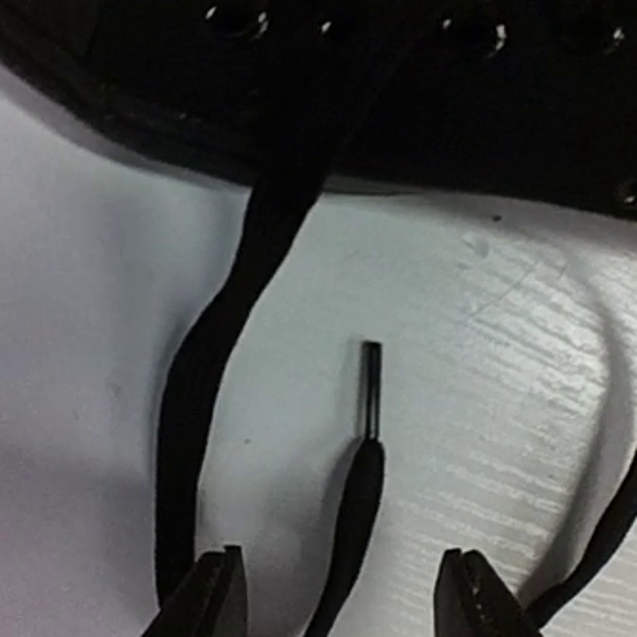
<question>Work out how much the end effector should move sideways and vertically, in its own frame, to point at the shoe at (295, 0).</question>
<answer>Move the gripper 0.8 cm left and 8.1 cm up.</answer>
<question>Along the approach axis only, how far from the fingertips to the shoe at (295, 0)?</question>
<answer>2.9 cm ahead.</answer>
